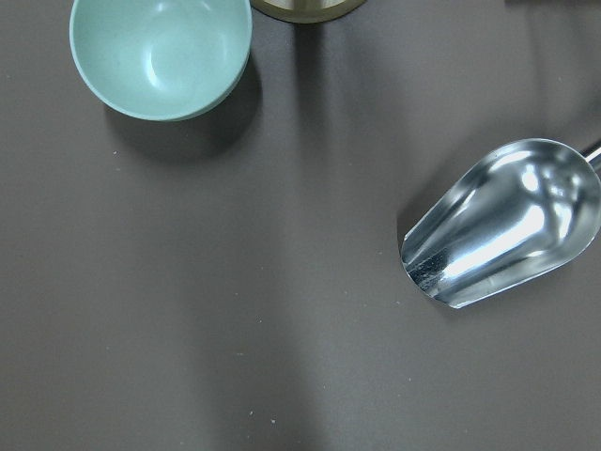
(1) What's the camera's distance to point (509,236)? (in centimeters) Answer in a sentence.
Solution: The depth of point (509,236) is 32.4 centimeters.
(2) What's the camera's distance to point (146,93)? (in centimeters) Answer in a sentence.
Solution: The depth of point (146,93) is 34.6 centimeters.
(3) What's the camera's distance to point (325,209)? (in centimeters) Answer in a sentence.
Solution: The depth of point (325,209) is 35.7 centimeters.
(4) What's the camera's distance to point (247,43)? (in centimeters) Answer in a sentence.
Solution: The depth of point (247,43) is 31.3 centimeters.
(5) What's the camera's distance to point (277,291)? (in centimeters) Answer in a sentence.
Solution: The depth of point (277,291) is 35.8 centimeters.
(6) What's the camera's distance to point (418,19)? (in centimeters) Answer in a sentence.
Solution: The depth of point (418,19) is 35.5 centimeters.
